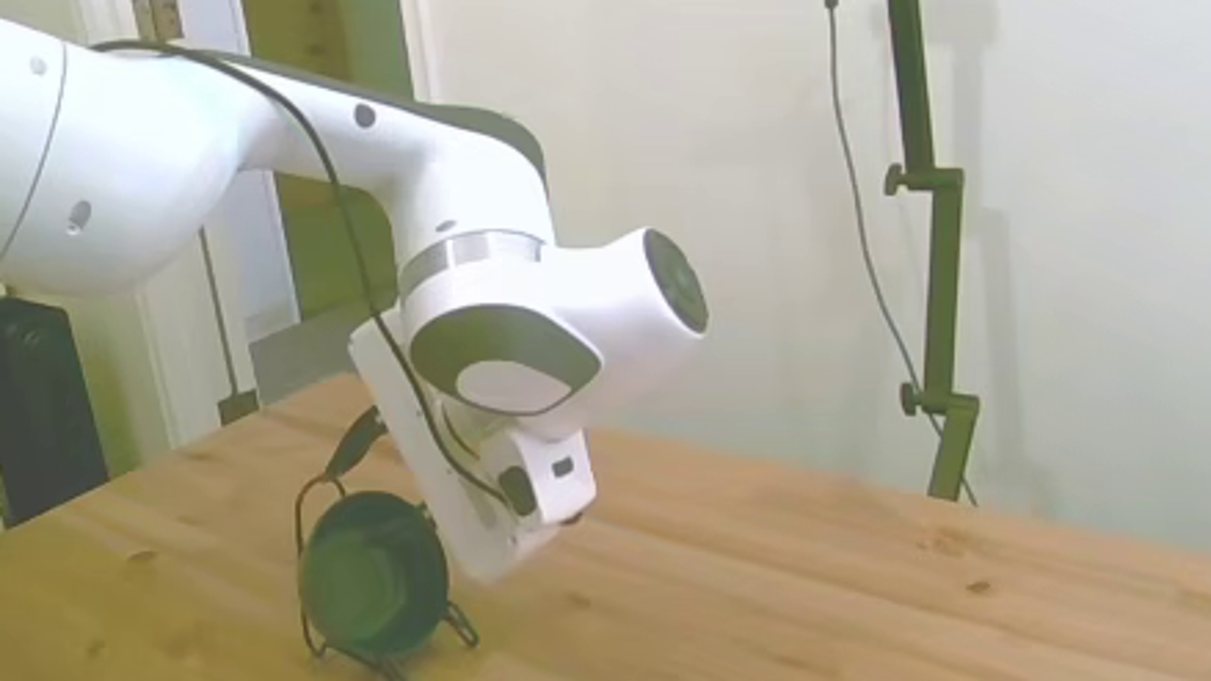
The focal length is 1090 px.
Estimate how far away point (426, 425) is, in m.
0.74
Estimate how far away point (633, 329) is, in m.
0.61
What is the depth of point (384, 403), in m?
0.77
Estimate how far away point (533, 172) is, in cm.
64.6
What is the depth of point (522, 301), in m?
0.57
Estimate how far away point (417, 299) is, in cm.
59.0
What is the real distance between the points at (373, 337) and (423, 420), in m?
0.07
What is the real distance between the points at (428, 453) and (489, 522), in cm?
6.3
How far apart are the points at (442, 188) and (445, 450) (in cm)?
20.9
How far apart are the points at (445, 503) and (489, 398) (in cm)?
16.7
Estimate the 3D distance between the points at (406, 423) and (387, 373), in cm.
3.7
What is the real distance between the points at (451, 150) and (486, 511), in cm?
25.1
